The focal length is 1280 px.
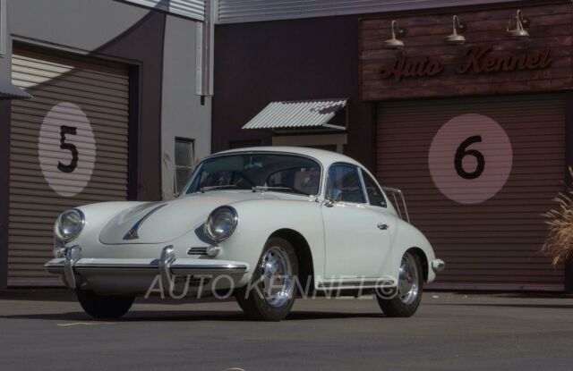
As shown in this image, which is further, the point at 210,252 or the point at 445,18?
the point at 445,18

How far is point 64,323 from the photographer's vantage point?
31.7 feet

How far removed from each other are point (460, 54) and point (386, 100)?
4.96 feet

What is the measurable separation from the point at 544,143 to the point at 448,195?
1.79 m

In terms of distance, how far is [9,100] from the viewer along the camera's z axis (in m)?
17.8

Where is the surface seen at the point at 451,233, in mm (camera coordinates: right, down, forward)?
(2657, 778, 20547)

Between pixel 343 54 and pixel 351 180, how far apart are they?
404 inches

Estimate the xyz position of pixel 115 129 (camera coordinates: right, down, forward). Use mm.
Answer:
(-2754, -906, 20516)

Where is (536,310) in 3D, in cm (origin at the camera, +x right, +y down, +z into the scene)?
(264, 132, 1349)

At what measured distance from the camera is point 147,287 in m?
9.55

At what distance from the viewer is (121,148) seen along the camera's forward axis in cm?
2069

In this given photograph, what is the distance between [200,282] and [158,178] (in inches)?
467

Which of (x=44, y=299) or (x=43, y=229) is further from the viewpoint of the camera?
(x=43, y=229)

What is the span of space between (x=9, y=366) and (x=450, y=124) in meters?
15.1

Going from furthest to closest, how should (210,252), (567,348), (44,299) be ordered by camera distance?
1. (44,299)
2. (210,252)
3. (567,348)

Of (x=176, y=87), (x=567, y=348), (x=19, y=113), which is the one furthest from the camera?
(x=176, y=87)

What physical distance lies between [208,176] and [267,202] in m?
1.41

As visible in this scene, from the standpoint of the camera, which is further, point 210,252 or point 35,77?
point 35,77

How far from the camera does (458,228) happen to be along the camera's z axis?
67.2 ft

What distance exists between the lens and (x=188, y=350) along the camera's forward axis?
711 cm

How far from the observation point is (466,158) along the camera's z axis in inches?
806

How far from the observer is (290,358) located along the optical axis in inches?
263

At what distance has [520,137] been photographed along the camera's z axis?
20.1 m
